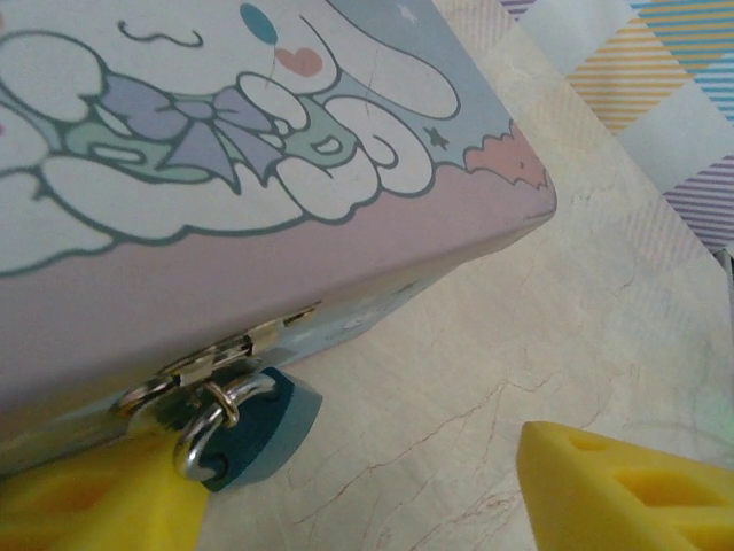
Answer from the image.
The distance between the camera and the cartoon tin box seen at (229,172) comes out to 2 inches.
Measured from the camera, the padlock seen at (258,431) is 3 inches away.
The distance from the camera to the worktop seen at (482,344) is 7 inches.
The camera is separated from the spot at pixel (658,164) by 20 inches.
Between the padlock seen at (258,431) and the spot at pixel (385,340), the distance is 3 inches.
